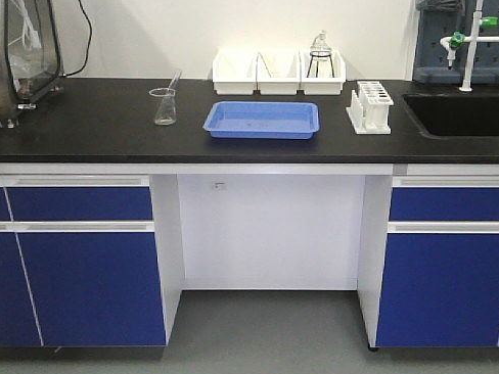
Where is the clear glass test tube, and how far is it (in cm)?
(177, 71), 196.9 cm
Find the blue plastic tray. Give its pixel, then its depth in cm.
(251, 117), 162.4 cm
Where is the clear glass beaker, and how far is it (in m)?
(164, 103), 1.497 m
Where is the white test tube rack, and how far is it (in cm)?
(368, 111), 147.3 cm
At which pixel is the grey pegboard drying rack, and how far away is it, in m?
(441, 53), 1.898 m
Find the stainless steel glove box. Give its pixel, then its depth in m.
(5, 47), 1.393 m
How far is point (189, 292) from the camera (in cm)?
196.9
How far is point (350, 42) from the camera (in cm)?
191.3
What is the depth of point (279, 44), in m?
1.911
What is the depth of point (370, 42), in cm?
192.1
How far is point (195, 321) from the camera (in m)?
1.868
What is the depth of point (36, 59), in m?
1.956
